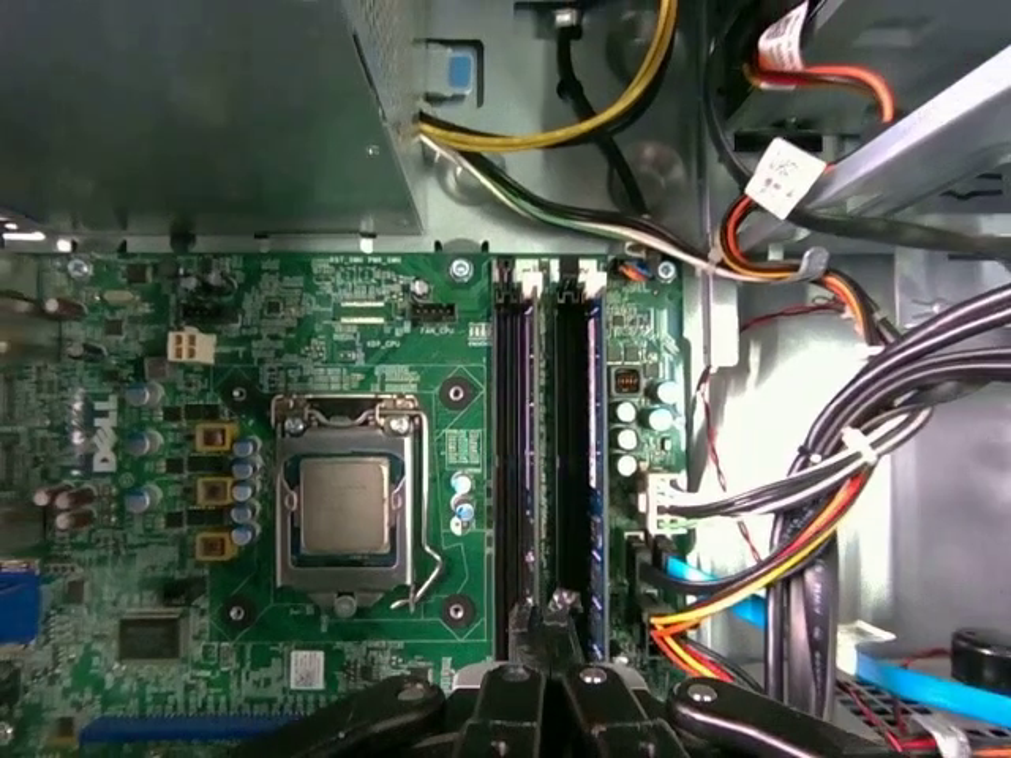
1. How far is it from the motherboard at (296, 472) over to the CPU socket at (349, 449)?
2.0 cm
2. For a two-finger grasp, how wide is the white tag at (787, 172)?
1.3 cm
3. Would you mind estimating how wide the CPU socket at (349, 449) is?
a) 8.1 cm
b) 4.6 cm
b) 4.6 cm
